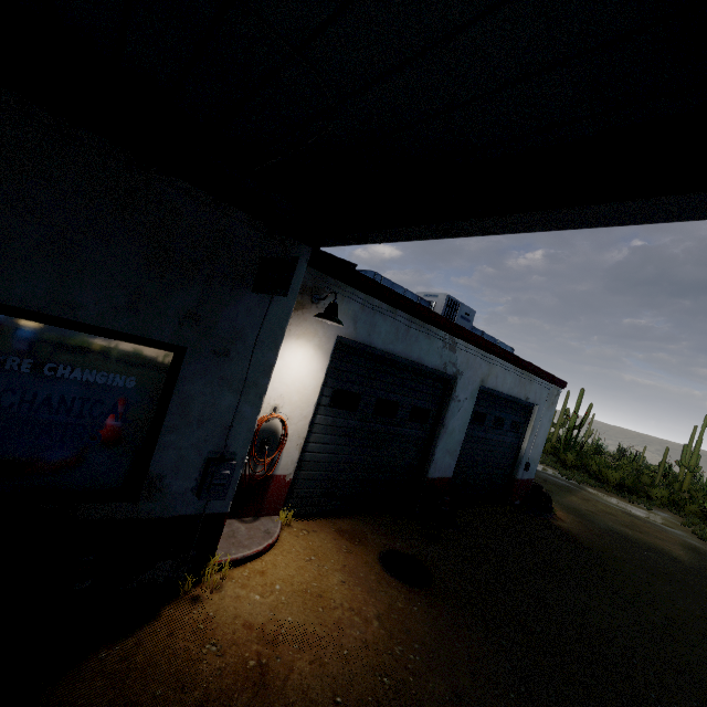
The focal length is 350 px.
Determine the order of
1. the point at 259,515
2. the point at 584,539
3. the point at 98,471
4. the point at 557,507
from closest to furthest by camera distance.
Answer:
the point at 98,471, the point at 259,515, the point at 584,539, the point at 557,507

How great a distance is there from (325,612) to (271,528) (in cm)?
149

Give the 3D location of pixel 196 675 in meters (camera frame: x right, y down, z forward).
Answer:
(-1.33, 2.72, 2.99)

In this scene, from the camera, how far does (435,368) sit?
7.45 metres

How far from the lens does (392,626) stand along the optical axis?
4.26m

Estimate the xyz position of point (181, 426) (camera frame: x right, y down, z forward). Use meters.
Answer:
(-1.75, 0.75, 3.60)

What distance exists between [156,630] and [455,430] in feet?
21.9

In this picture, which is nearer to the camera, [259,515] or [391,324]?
[259,515]

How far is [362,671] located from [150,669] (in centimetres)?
194

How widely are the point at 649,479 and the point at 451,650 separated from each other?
4972 centimetres

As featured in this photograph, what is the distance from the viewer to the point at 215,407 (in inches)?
149

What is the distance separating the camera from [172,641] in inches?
127

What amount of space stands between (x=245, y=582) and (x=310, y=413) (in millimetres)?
2374

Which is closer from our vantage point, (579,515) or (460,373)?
(460,373)

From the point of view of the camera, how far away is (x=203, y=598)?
3797 mm

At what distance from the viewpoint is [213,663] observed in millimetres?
3115

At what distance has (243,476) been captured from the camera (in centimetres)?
515

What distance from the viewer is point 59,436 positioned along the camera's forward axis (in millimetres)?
3041

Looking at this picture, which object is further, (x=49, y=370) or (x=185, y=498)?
(x=185, y=498)

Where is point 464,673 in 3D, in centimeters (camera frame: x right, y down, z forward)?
(123, 356, 393)

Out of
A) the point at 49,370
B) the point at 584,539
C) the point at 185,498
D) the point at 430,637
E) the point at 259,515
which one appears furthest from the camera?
the point at 584,539

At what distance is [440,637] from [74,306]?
17.5 ft

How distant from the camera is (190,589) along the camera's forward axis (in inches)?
152
